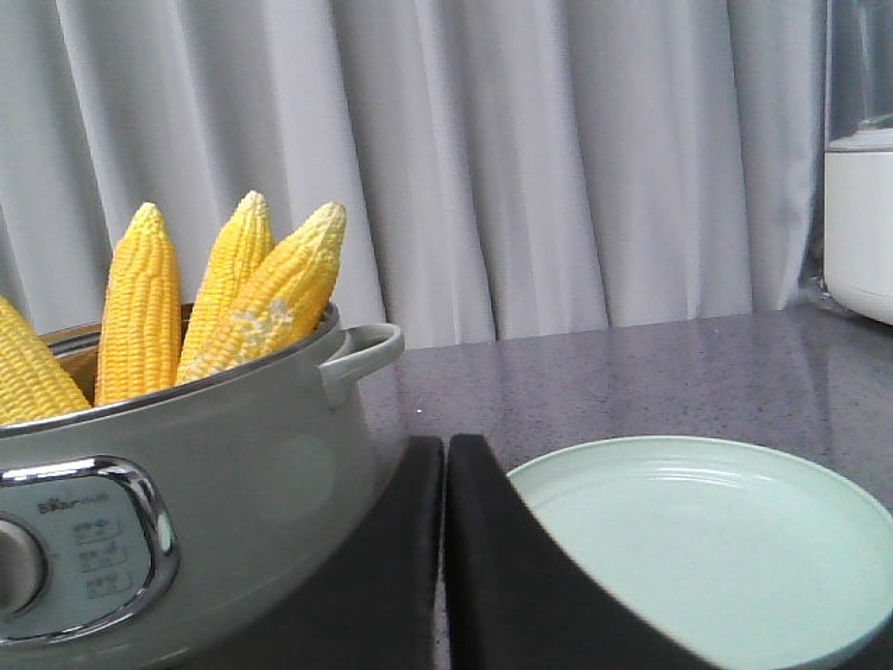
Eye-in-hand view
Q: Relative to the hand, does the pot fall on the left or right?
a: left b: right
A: a
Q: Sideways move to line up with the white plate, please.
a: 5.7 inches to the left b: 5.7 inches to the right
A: b
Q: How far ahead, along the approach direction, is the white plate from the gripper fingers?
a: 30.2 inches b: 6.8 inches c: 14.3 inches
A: b
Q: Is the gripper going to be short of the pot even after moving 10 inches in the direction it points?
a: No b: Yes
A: a
